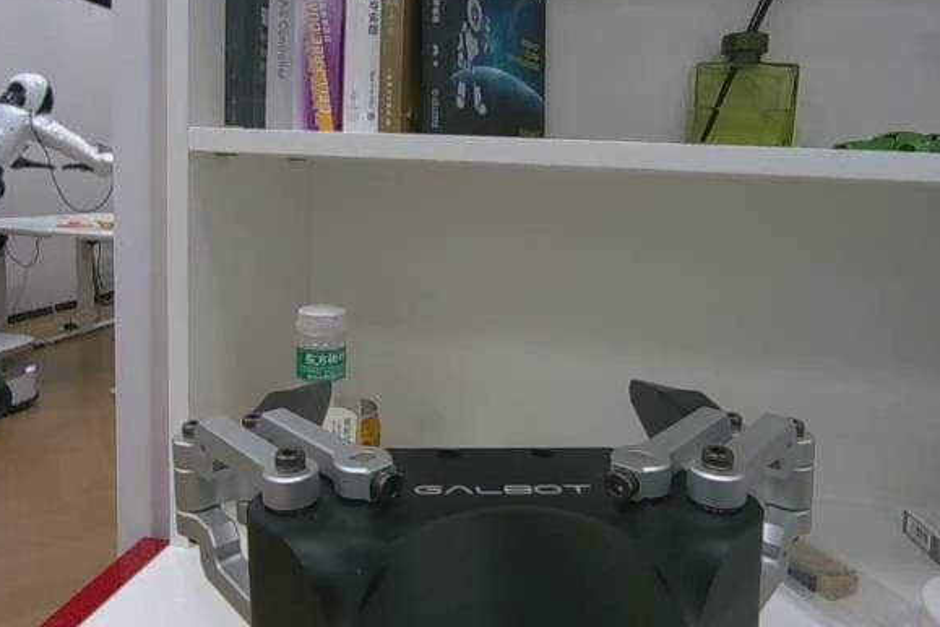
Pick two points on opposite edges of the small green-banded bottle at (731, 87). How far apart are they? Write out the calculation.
Physical span ≈ 9.0 cm
Edges: (695, 84), (796, 93)
Span in the image = √((796 − 695)² + (93 − 84)²) = 101 px
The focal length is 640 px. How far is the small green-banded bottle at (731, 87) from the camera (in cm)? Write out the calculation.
Depth = focal length × physical span / span in the image = 640 × 9.0 / 101 = 57.0 cm
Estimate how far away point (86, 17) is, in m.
4.478
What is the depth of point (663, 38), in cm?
63.3
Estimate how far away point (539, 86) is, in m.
0.638
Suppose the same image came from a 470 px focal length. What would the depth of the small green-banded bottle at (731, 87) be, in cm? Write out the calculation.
Depth = focal length × physical span / span in the image = 470 × 9.0 / 101 = 41.9 cm
